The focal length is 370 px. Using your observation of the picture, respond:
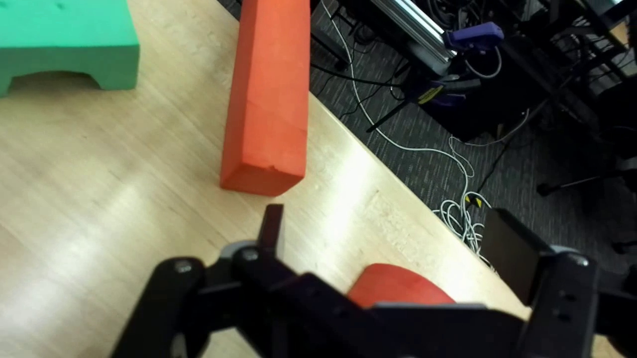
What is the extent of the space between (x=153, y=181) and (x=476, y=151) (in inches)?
84.94

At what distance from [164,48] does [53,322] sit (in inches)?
6.13

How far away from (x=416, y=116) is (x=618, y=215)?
188.8cm

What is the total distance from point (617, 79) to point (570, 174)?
1.27m

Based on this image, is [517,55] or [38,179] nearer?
[38,179]

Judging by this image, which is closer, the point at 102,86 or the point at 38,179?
the point at 38,179

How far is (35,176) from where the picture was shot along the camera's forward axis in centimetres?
16.7

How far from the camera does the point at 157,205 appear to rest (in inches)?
7.35

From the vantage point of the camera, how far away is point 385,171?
27.1cm

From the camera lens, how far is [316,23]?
1697 mm

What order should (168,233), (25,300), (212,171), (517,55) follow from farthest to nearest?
(517,55) → (212,171) → (168,233) → (25,300)

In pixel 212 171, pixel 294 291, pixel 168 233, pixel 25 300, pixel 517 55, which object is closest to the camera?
pixel 294 291

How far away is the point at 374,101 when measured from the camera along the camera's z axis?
178.7cm

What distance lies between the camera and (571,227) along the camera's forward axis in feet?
7.57

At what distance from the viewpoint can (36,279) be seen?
154mm

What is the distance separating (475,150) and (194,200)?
7.022 feet

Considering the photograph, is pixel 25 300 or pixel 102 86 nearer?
pixel 25 300

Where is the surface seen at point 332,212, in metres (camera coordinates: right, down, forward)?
(0.009, 0.021, 0.236)

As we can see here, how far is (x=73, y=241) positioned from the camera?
165 millimetres

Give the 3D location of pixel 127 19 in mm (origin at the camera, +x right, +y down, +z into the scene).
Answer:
(-91, -76, 173)

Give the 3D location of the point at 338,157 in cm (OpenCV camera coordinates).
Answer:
(1.4, -1.5, 25.4)

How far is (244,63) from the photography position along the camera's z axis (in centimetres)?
21.3

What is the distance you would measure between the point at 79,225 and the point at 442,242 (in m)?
0.23
